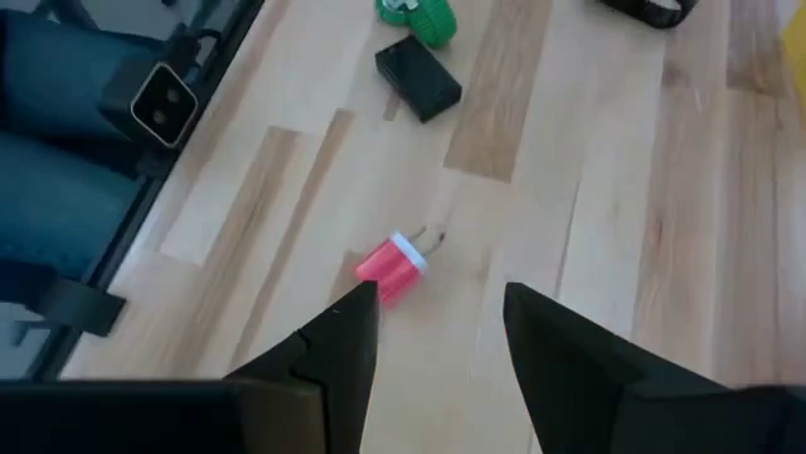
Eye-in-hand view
Operator: To line the tool tip up with the black wristwatch, do you move up or down in the image?
Robot: up
Operator: What advance is still needed to bring the fingertips level with the black wristwatch? (in cm)
Robot: about 24.1 cm
Operator: Which way must you shift to be aligned with the black wristwatch: left or right?
Robot: right
